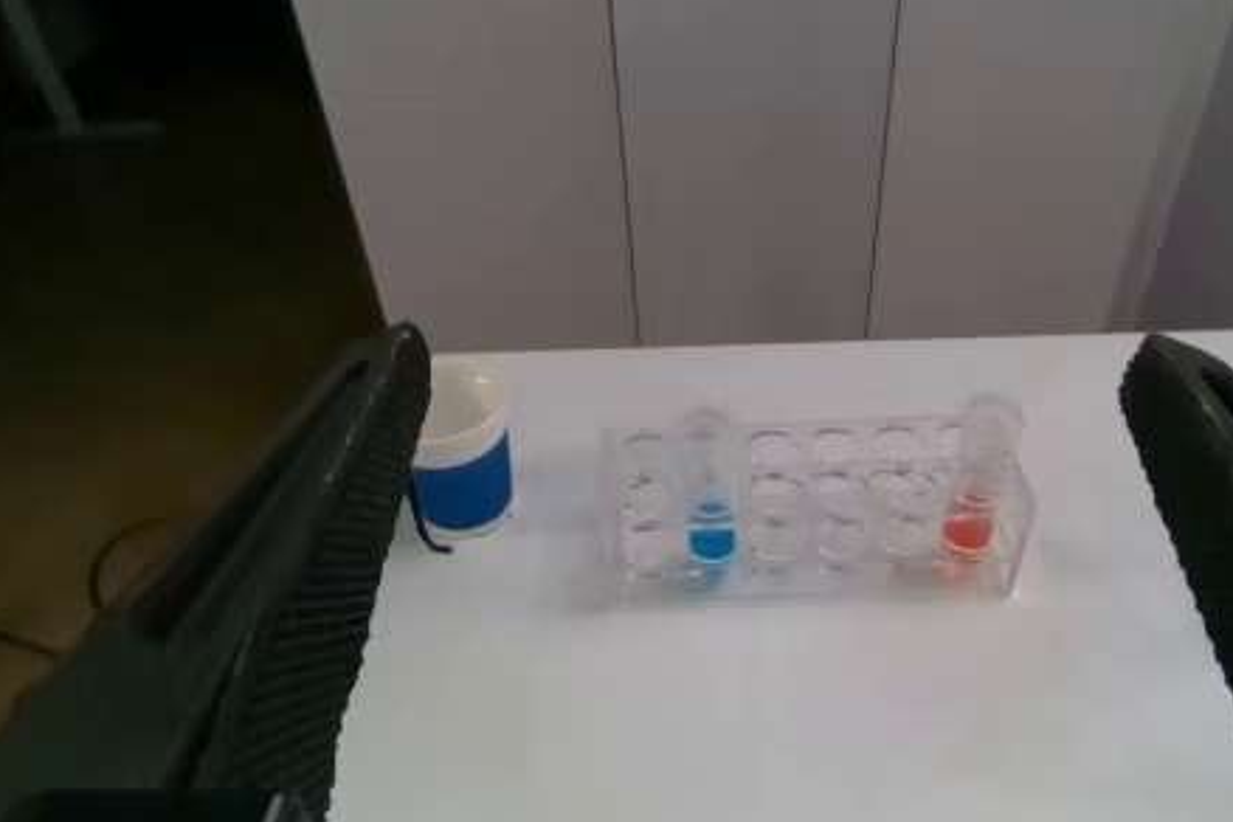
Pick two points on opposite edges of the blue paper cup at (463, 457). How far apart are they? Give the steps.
True size ≈ 10.8 cm
Edges: (463, 361), (463, 536)
Size in pixels = 536 - 361 = 175 px
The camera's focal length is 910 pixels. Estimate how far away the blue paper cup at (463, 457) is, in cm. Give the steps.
Distance from the camera = focal length · true size / size in pixels = 910 · 10.8 / 175 = 56.2 cm
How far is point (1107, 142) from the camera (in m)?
1.140
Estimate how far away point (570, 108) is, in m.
1.283
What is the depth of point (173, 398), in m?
1.949
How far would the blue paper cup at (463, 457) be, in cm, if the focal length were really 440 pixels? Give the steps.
Distance from the camera = focal length · true size / size in pixels = 440 · 10.8 / 175 = 27.2 cm
